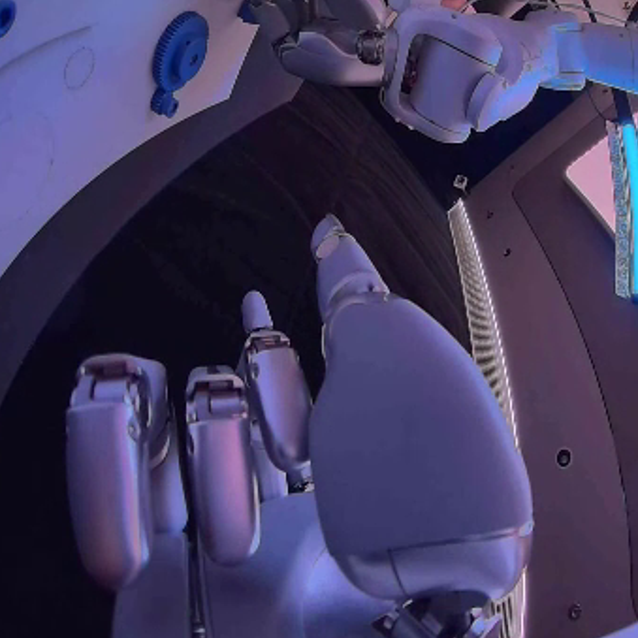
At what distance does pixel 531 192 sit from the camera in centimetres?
163.7

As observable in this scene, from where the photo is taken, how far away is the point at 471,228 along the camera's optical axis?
6.787 ft

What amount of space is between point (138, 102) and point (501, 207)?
255.7 centimetres

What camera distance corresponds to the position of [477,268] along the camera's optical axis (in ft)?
6.011

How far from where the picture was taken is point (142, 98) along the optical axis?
16.1 centimetres

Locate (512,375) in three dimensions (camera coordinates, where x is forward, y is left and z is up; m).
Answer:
(1.250, -1.177, -0.256)

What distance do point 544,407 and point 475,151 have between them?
6.812 ft

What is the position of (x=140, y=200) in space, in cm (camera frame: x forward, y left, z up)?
(27.2, 23.2, 12.7)

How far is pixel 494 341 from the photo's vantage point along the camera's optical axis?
1459 mm

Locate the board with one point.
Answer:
(34, 172)

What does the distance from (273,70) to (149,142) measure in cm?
30.7

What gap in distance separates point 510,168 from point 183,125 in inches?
111.72

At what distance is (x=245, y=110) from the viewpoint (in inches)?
16.82

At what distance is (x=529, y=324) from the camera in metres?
1.283

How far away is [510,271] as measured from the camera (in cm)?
154.9
